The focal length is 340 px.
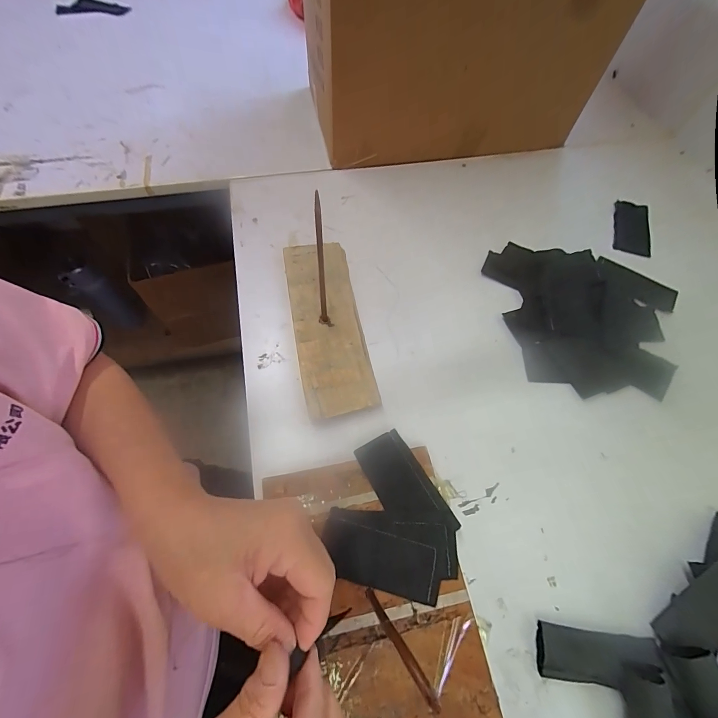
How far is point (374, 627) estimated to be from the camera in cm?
29.8

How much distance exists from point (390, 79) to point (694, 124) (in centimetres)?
63.0

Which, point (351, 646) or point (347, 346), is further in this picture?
point (347, 346)

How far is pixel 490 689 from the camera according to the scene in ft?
0.928

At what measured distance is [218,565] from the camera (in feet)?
0.568

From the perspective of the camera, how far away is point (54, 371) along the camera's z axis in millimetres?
240

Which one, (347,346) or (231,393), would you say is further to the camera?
(231,393)

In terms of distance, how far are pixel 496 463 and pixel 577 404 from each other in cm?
13.3

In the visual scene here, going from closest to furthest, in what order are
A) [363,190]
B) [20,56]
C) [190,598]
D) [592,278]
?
[190,598]
[592,278]
[363,190]
[20,56]

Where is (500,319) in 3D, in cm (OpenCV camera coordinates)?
(19.4, -5.5, 46.3)

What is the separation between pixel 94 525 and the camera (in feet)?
0.737

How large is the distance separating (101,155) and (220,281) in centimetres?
33.1

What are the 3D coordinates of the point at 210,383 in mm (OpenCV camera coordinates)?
(-548, 91, 1244)

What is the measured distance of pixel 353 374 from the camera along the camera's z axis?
39.6cm

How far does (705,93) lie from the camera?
64.2 centimetres

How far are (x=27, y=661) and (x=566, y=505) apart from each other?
1.421ft

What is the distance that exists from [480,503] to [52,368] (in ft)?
1.294

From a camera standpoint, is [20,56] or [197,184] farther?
[20,56]

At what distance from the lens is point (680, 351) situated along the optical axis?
0.448 metres

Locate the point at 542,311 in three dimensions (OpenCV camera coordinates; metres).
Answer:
(0.253, -0.065, 0.465)

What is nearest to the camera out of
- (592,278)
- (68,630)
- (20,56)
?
(68,630)

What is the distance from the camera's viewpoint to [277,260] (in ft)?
1.649

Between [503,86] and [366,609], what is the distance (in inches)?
28.28
